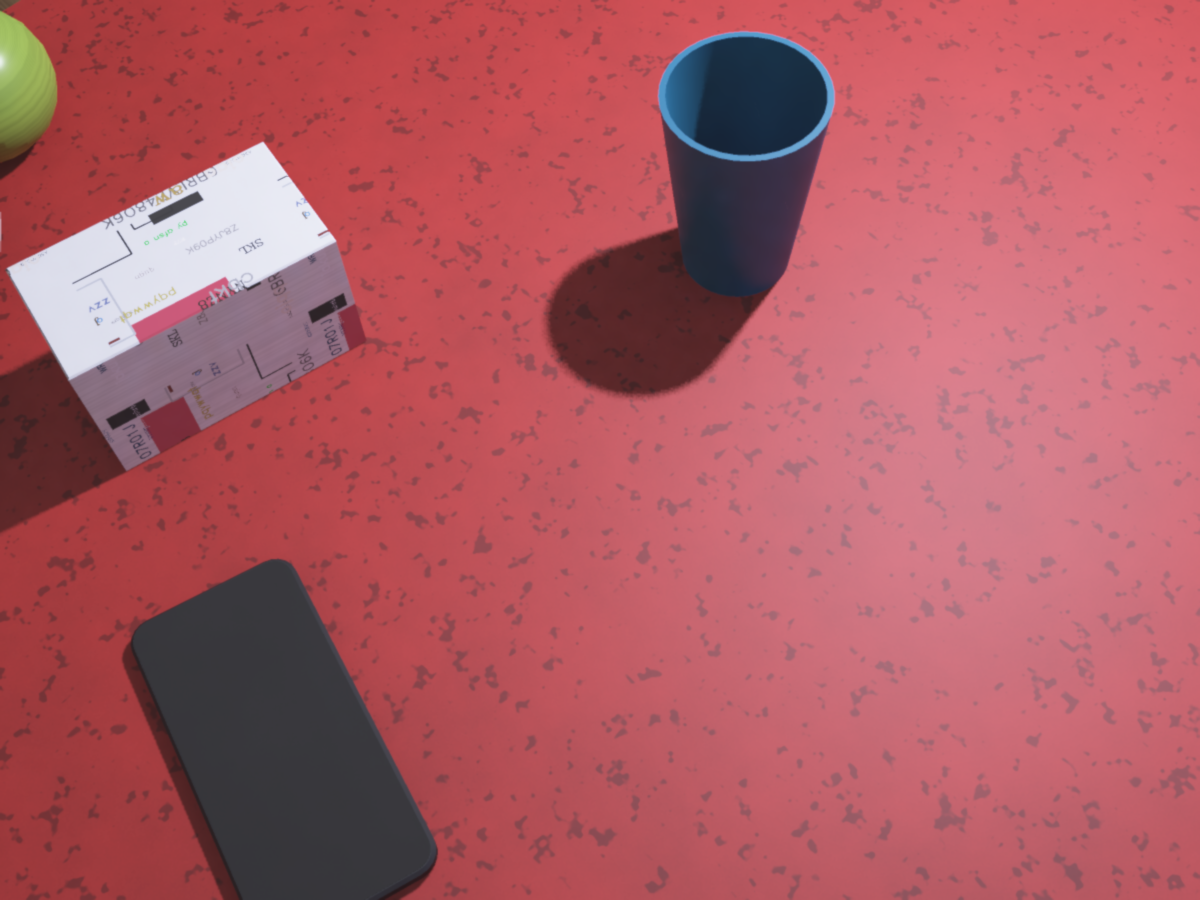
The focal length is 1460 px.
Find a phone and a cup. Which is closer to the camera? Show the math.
Phone: pixel (281, 744), depth ≈ 59.6 cm
Cup: pixel (745, 118), depth ≈ 68.6 cm
Compare the depths: 59.6 < 68.6
Closer: phone
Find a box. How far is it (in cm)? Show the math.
Position in the image: (192, 303)
Edge pixels: (63, 371), (326, 228)
Size in the image = √((326 - 63)² + (371 - 228)²) = 299 px
Real size ≈ 12.7 cm
Distance = focal length × real size / size in the image = 1460 × 12.7 / 299 = 62.0 cm
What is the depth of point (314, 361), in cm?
69.5
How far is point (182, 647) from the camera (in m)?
0.620
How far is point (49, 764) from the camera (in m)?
0.604
